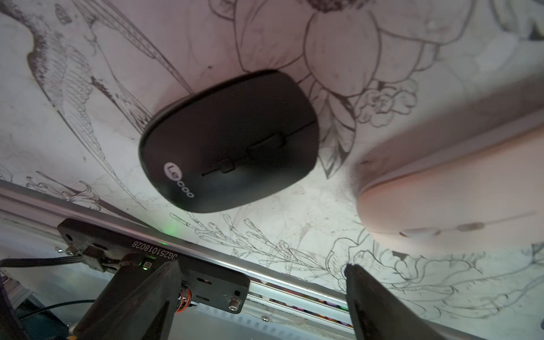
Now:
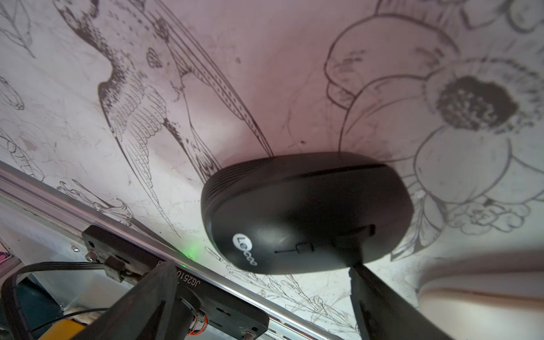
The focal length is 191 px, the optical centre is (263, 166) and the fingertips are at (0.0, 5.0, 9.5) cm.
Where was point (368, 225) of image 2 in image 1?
[276, 132]
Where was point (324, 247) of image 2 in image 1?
[243, 161]
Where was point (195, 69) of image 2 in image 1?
[99, 15]
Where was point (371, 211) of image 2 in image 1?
[275, 117]
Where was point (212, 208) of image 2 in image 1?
[140, 146]
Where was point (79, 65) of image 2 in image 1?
[5, 41]
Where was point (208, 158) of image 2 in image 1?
[140, 110]
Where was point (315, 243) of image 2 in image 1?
[233, 157]
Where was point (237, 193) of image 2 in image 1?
[157, 123]
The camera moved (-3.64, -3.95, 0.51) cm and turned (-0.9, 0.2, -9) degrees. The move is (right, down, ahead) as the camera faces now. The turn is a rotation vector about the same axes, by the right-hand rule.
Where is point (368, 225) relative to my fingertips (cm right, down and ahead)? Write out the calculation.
In image 1: (276, 132)
Lens distortion: small
Corrected for the turn = (276, 132) rotated by (0.9, -0.2, 9) degrees = (281, 131)
Parallax in y = 131 - 225 = -94 px
Pixels from centre = 131 - 166 = -35 px
Depth = (focal length * move down - pixels from centre * move ahead) / parallax = (191 * (-3.95) - (-35) * 0.51) / (-94) = (-754.45 - (-17.85)) / (-94) = -736.6 / (-94) = 7.8 cm
Right of the camera = (x - centre x) * depth / focal length = (368 - 263) * 7.8 / 191 = 4.3 cm
Down from the camera = (y - centre y) * depth / focal length = (225 - 166) * 7.8 / 191 = 2.4 cm
From the fingertips = (right, down, depth) - fingertips = (4.3, 2.4, 7.8) - (0.0, 5.0, 9.5) = (4.3, -2.6, -1.7) cm
Between the fingers? no
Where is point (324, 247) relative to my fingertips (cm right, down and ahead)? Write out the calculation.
In image 1: (243, 161)
Lens distortion: small
Corrected for the turn = (243, 161) rotated by (0.9, -0.2, 9) degrees = (244, 155)
Parallax in y = 155 - 247 = -92 px
Pixels from centre = 155 - 166 = -11 px
Depth = (focal length * move down - pixels from centre * move ahead) / parallax = (191 * (-3.95) - (-11) * 0.51) / (-92) = (-754.45 - (-5.61)) / (-92) = -748.84 / (-92) = 8.1 cm
Right of the camera ≈ 2.6 cm
Down from the camera ≈ 3.2 cm
From the fingertips = (right, down, depth) - fingertips = (2.6, 3.2, 8.1) - (0.0, 5.0, 9.5) = (2.6, -1.8, -1.4) cm
Between the fingers? no
